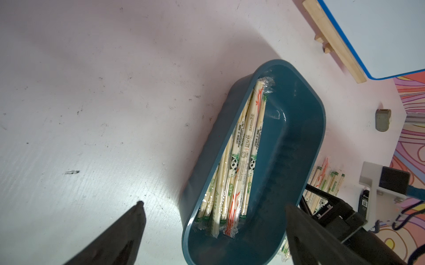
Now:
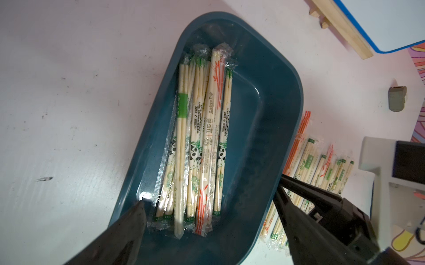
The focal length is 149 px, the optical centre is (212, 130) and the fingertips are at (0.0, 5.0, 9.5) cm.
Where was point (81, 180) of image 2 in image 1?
[106, 176]
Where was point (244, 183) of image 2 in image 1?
[267, 191]
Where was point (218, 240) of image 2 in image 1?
[245, 241]
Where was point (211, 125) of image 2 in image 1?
[249, 140]
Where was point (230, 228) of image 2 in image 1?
[255, 233]
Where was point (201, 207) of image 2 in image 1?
[232, 211]
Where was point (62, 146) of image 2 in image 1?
[93, 141]
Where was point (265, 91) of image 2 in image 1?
[290, 114]
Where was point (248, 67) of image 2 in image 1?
[280, 94]
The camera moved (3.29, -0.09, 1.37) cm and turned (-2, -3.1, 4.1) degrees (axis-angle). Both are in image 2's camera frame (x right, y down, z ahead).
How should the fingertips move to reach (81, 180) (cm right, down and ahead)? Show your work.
Match in image 1: (106, 176)
Lens distortion: small
With the camera's turn undone = (106, 176) rotated by (2, 3.1, -4.1) degrees = (122, 176)
Disparity in x = 122 − 81 = 41 px
Pixels from centre = 122 − 212 = -90 px
Depth = (focal length × move right − pixels from centre × move ahead) / disparity = (149 × 3.29 − (-90) × 1.37) / 41 = (490.21 − (-123.3)) / 41 = 613.51 / 41 = 15.0 cm
Right of the camera ≈ -13.3 cm
Down from the camera ≈ 4.8 cm
From the fingertips = (right, down, depth) − fingertips = (-13.3, 4.8, 15.0) − (0.0, 5.0, 9.5) = (-13.3, -0.2, 5.5) cm
Is that point where the fingertips would close? no
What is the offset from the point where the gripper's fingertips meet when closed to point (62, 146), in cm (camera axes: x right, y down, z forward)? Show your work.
Match in image 1: (93, 141)
Lens distortion: small
With the camera's turn undone = (93, 141) rotated by (2, 3.1, -4.1) degrees = (107, 143)
Disparity in x = 107 − 62 = 45 px
Pixels from centre = 107 − 212 = -105 px
Depth = (focal length × move right − pixels from centre × move ahead) / disparity = (149 × 3.29 − (-105) × 1.37) / 45 = (490.21 − (-143.85)) / 45 = 634.06 / 45 = 14.1 cm
Right of the camera ≈ -14.3 cm
Down from the camera ≈ 1.4 cm
From the fingertips = (right, down, depth) − fingertips = (-14.3, 1.4, 14.1) − (0.0, 5.0, 9.5) = (-14.3, -3.6, 4.6) cm
Is that point where the fingertips would close? no
